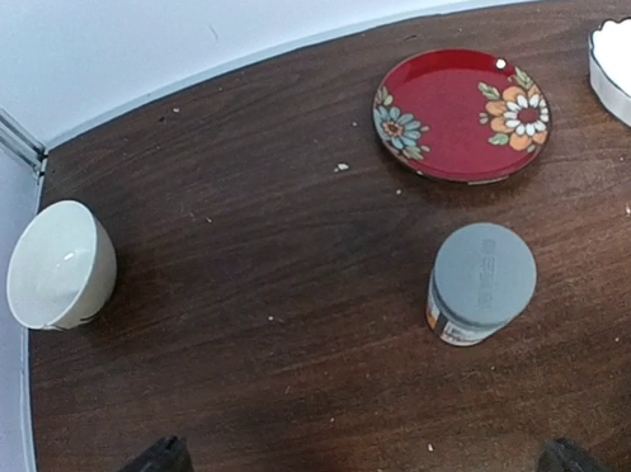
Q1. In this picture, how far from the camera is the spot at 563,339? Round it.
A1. Somewhere near 27 cm.

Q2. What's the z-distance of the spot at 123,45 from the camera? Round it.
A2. I'd estimate 42 cm.

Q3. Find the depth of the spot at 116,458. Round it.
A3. 30 cm, roughly.

